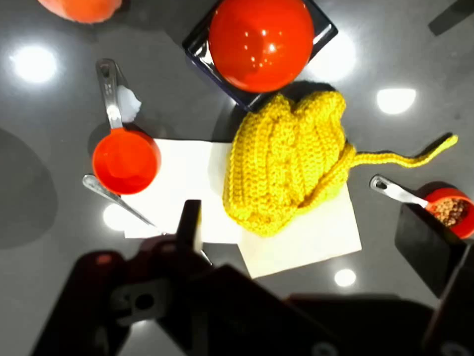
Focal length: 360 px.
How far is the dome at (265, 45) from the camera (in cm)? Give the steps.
Real span ≈ 8.6 cm
Endpoints: (209, 45), (312, 45)
Span in pixels = 312 - 209 = 103 px
Distance from the camera = focal length * real span / span in pixels = 360 * 8.6 / 103 = 30.1 cm
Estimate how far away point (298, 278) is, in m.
0.54
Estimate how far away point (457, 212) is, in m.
0.47
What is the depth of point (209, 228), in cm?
49.4
